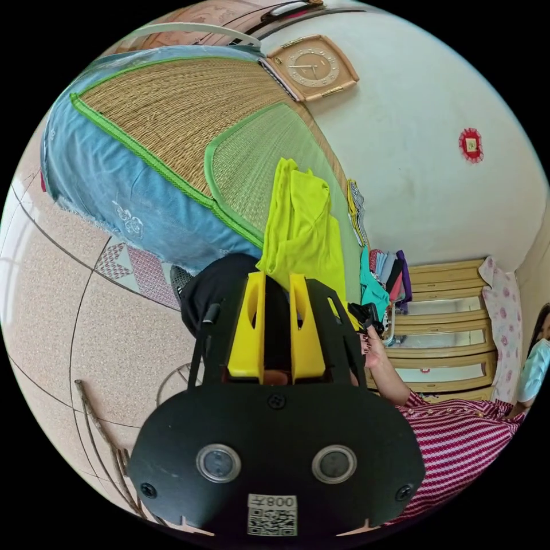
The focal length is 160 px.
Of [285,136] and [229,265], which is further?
[285,136]

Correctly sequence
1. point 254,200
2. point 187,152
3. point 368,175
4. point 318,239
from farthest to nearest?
1. point 368,175
2. point 318,239
3. point 254,200
4. point 187,152

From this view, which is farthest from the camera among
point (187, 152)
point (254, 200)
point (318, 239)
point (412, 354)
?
point (412, 354)

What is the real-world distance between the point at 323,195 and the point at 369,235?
1.526m

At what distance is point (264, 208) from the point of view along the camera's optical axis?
0.308 m

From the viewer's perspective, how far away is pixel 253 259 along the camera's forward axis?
0.294m

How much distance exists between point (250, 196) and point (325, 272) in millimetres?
270

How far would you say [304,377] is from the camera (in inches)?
2.42

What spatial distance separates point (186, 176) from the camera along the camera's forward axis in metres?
0.182

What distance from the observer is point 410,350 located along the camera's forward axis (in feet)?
4.718

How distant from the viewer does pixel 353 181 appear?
3.549ft

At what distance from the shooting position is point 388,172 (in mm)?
920

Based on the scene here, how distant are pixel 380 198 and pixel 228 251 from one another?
1.514 meters

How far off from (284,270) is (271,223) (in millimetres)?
93

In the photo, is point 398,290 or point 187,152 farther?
point 398,290

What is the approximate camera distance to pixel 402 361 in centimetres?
144.2

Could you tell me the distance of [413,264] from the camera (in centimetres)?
176.9

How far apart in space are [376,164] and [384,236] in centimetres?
89.8

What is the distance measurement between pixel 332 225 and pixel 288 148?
0.314m

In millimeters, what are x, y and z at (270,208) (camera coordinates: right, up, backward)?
(-13, 147, -308)

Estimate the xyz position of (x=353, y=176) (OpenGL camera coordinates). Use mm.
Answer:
(637, 860, -1076)

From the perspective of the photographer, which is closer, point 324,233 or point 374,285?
point 324,233

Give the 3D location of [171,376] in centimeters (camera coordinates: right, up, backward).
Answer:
(-55.1, -49.8, -63.4)
